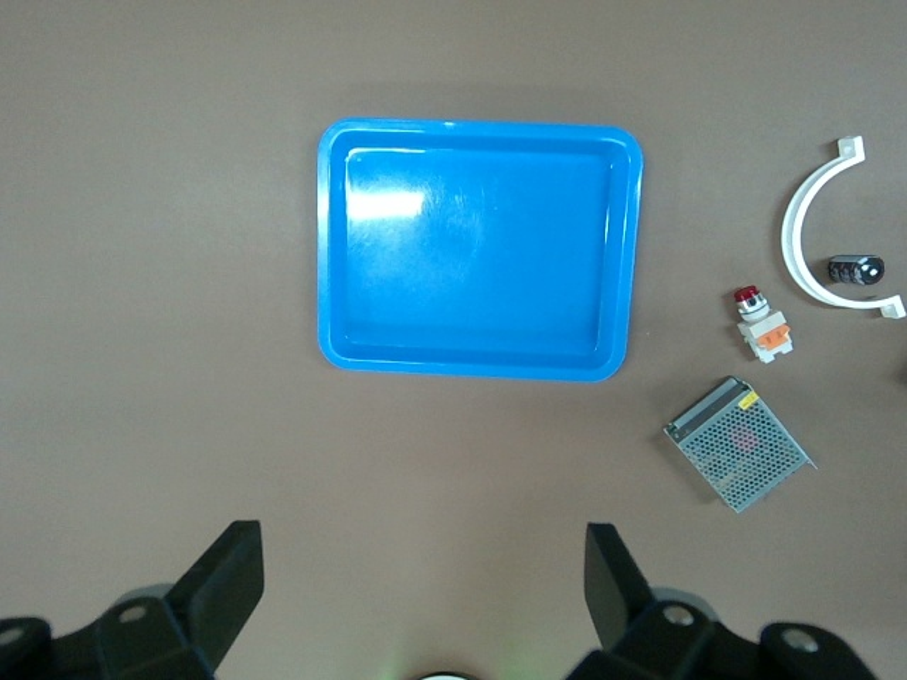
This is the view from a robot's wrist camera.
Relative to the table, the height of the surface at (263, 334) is 0.000 m.
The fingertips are 0.465 m off the table.
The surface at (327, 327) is 0.030 m above the table.
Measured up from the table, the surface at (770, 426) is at 0.042 m.
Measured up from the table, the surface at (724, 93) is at 0.000 m.
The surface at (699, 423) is 0.031 m above the table.
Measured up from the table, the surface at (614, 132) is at 0.030 m.
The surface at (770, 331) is 0.028 m above the table.
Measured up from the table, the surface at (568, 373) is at 0.027 m.
